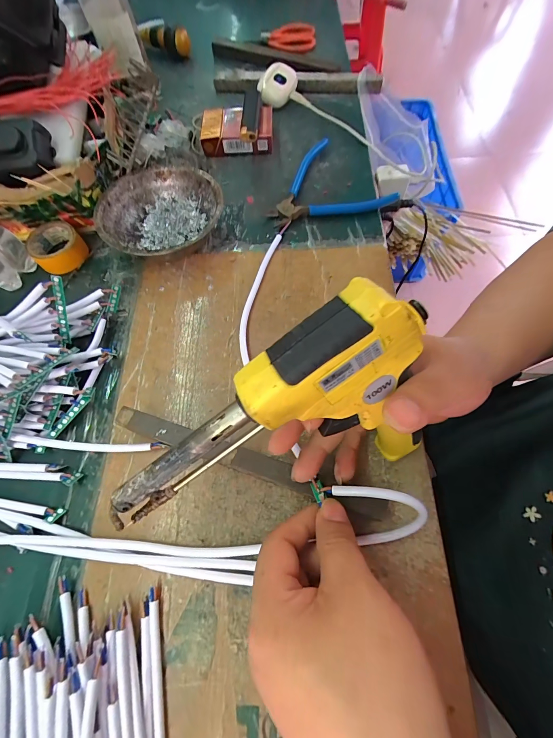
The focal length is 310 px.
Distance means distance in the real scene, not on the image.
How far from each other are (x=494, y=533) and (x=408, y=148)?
1.877 feet

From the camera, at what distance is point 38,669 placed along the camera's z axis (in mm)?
193

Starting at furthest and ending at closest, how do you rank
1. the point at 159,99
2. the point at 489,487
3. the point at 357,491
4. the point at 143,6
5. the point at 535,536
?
the point at 143,6 > the point at 159,99 > the point at 489,487 > the point at 535,536 > the point at 357,491

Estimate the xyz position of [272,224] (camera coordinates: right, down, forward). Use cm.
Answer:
(-0.5, -16.4, 35.6)

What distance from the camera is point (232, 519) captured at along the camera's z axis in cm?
24.0

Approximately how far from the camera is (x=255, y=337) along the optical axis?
296mm

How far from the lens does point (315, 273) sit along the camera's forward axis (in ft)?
1.054

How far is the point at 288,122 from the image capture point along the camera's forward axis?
421 millimetres

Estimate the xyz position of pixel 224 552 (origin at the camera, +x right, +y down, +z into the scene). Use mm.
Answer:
(-37, 131, 225)

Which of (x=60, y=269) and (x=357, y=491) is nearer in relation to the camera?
(x=357, y=491)

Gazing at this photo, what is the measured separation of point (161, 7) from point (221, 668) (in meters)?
1.130

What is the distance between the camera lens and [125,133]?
1.342ft

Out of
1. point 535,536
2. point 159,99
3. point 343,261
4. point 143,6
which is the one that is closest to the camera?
point 535,536

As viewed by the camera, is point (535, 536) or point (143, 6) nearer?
point (535, 536)

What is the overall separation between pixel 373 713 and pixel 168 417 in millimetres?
219

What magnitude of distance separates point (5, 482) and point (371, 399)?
0.977 ft

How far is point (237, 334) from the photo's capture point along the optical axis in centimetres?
30.2

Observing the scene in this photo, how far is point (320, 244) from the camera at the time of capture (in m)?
0.341

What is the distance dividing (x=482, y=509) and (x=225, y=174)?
1.464ft

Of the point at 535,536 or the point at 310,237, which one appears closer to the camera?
the point at 535,536

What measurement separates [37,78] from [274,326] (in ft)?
1.186

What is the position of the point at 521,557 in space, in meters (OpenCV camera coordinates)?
(0.176, 0.135, 0.226)

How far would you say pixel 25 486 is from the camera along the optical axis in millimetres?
259
